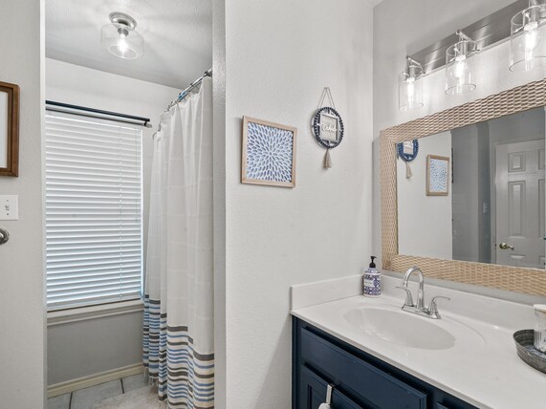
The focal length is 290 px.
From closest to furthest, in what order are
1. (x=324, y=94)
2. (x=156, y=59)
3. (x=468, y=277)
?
(x=468, y=277)
(x=324, y=94)
(x=156, y=59)

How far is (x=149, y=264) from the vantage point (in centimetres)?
220

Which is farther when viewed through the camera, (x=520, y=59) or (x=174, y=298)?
(x=174, y=298)

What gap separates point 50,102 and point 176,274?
1.52 metres

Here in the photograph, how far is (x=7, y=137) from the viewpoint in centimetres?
123

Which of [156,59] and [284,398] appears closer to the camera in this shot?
[284,398]

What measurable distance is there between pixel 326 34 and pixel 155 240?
1732 millimetres

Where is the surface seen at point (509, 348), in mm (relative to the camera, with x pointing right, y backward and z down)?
(797, -943, 485)

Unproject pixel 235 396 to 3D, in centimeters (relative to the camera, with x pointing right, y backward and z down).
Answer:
(-15, -123, 81)

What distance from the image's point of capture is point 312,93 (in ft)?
4.76

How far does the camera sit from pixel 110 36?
1.74 m

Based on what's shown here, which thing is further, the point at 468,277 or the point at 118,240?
the point at 118,240

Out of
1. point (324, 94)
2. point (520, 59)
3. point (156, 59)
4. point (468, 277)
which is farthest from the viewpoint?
point (156, 59)

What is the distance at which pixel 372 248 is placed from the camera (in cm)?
168

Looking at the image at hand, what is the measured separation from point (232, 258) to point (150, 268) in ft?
4.05

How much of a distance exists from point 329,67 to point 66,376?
8.93 ft

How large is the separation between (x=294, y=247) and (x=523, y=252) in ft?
3.01

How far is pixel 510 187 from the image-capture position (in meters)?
1.12

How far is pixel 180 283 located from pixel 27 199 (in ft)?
2.71

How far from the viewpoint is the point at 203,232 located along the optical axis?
1.46 m

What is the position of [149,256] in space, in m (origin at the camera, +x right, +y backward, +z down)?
(-0.92, -2.20, 0.39)

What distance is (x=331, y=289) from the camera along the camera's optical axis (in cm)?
148

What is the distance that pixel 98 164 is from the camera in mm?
2294
